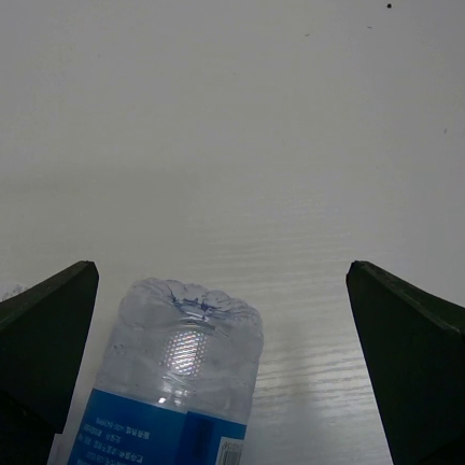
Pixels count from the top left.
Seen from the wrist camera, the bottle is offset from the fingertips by 18mm to the left.
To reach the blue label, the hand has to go left.
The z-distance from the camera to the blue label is 137mm.
